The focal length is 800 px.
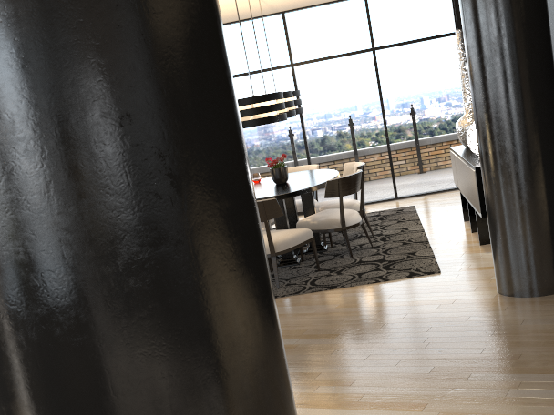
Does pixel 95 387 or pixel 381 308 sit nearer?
pixel 95 387

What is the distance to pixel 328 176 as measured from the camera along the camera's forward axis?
824cm

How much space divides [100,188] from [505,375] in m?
2.84

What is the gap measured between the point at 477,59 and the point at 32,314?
4.03 meters

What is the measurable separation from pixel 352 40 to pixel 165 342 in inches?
364

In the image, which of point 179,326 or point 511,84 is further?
point 511,84

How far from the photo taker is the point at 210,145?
2.15m

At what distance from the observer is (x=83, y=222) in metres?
2.00

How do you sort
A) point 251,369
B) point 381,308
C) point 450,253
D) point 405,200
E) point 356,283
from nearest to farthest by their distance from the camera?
point 251,369 < point 381,308 < point 356,283 < point 450,253 < point 405,200

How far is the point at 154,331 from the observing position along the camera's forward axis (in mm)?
2068

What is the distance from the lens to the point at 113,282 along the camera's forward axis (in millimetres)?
2028

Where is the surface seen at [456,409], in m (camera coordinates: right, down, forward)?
(0.87, 0.98, 3.83)

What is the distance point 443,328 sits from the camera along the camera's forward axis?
201 inches

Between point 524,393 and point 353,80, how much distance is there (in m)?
7.54

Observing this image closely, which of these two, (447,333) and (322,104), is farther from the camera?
(322,104)

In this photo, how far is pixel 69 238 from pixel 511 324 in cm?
359

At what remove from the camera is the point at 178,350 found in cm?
209

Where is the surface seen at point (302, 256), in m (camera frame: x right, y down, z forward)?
(0.25, 0.48, 7.95)

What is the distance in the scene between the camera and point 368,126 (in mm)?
11002

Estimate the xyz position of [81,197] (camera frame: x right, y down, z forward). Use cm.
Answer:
(-48, -2, 200)

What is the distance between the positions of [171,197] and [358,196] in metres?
9.19

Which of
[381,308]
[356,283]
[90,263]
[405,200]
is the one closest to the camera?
[90,263]

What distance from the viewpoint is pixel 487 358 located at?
14.5 ft
